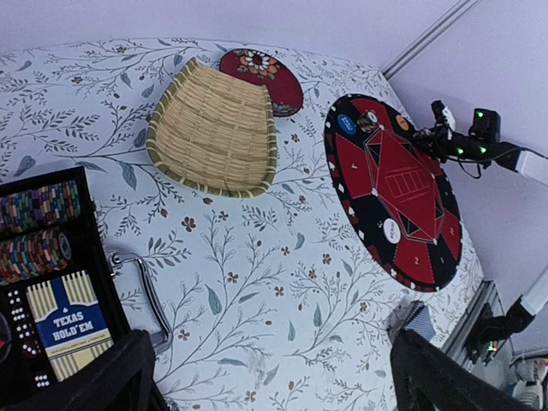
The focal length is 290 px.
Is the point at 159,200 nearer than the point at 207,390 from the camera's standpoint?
No

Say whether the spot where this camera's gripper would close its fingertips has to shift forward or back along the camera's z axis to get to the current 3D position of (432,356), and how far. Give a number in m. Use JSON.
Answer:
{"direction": "back", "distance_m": 0.025}

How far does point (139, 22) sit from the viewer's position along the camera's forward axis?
0.36 metres

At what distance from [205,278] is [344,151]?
0.34m

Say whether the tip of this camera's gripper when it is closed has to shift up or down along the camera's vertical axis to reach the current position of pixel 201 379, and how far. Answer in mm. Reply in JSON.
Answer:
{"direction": "down", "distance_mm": 133}

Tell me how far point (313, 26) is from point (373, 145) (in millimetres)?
287

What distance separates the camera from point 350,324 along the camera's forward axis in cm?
37.9

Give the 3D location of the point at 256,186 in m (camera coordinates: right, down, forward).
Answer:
(-0.019, -0.019, 0.352)

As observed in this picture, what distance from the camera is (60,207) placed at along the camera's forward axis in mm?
220

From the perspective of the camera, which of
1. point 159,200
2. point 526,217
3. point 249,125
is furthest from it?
point 526,217

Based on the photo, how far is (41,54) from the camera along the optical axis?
29.4cm

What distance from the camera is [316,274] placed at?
0.38 metres

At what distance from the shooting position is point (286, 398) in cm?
29.1

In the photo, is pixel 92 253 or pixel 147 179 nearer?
pixel 92 253

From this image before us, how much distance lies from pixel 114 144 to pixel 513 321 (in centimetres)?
81.4

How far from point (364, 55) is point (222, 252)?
2.228ft

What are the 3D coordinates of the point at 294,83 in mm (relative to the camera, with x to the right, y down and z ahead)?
(41, -216, 502)

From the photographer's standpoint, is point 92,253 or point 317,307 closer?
point 92,253

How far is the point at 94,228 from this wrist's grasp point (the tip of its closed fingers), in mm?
222

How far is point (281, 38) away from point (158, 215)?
449 mm

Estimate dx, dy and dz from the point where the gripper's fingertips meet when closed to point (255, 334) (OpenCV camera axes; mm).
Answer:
(-19, 99, 216)

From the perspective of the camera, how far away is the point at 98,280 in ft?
0.74

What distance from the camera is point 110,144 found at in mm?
309

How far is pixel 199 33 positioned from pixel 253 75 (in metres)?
0.13

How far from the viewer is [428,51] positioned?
2.334 feet

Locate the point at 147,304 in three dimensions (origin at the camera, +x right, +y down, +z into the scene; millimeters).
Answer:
(-125, 104, 265)

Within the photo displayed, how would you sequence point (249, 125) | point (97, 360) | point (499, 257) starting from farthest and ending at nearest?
point (499, 257)
point (249, 125)
point (97, 360)
